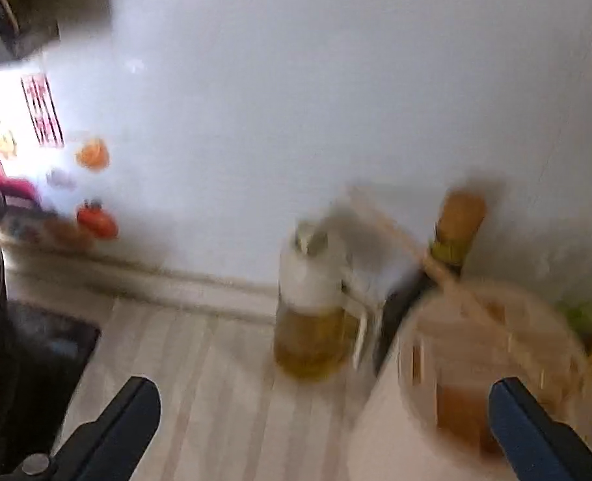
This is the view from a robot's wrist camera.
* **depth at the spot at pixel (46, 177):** 0.396m
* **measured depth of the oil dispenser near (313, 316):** 0.347m
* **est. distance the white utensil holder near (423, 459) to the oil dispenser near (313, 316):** 0.175m
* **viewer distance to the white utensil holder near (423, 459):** 0.190m
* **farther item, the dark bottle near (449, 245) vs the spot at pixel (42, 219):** The spot at pixel (42, 219)
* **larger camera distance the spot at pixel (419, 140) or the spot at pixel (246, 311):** The spot at pixel (246, 311)
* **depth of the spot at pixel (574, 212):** 0.299m
